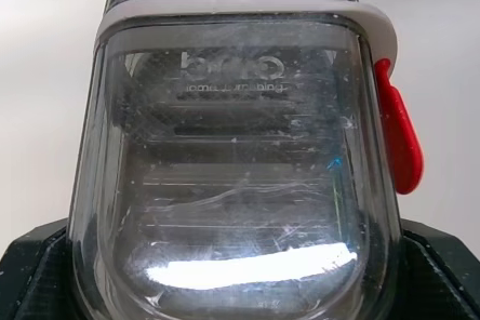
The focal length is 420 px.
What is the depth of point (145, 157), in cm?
8.8
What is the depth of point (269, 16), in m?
0.09
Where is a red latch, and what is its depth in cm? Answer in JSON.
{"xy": [407, 162], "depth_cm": 9.8}
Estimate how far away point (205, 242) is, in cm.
8.0
